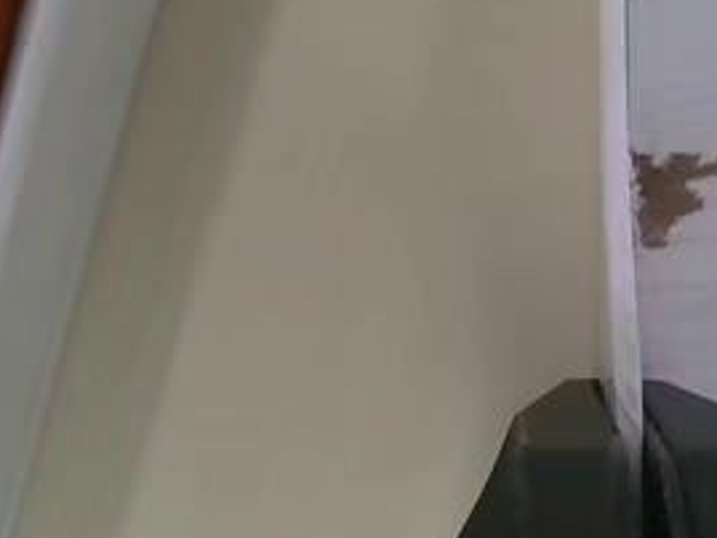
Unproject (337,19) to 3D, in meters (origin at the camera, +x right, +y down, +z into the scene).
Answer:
(-0.002, -0.026, 0.113)

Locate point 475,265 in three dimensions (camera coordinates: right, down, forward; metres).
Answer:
(0.013, 0.000, 0.112)

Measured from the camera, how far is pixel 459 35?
11.1 cm

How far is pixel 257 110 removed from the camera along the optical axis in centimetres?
11.5

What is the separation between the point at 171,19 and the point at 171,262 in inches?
1.00

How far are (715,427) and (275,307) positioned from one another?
0.053m

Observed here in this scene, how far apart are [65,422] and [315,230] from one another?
3.5 cm

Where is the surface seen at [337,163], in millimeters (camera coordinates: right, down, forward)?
(-2, -11, 114)

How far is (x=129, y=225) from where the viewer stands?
0.385 ft

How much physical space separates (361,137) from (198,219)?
19 millimetres

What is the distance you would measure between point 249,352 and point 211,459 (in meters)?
0.013

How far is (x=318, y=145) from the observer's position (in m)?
0.114

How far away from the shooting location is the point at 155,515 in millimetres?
119

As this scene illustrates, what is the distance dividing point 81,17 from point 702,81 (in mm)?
59

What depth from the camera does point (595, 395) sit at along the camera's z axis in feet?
0.314

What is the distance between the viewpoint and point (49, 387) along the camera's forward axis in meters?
0.118

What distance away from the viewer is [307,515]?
11.6 cm

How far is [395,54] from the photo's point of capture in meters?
0.112
